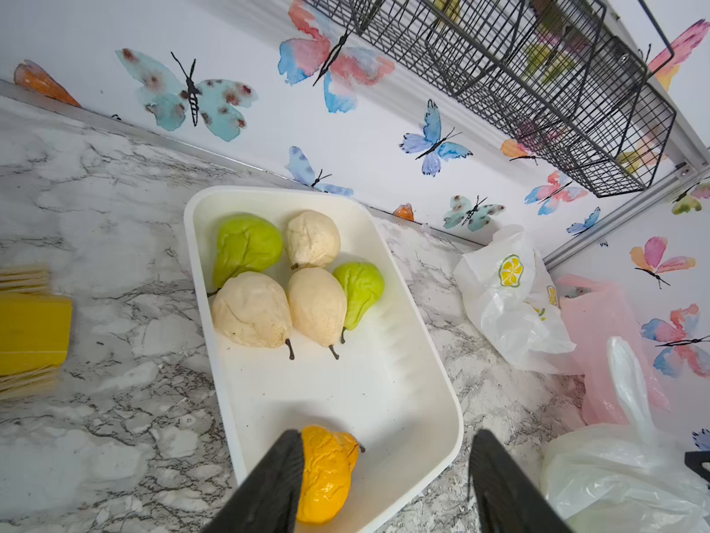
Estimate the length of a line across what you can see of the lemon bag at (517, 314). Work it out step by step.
Real size ≈ 25.7 cm
Opposite edges: (485, 246), (545, 373)
Size in the image = √((545 − 485)² + (373 − 246)²) = 140 px
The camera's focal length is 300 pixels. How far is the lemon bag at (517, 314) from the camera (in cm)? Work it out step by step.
Depth = focal length × real size / size in the image = 300 × 25.7 / 140 = 55.1 cm
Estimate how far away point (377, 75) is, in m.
0.419
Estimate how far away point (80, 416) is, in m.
0.241
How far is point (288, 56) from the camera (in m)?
0.383
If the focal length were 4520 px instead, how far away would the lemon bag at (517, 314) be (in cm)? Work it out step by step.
Depth = focal length × real size / size in the image = 4520 × 25.7 / 140 = 829.7 cm
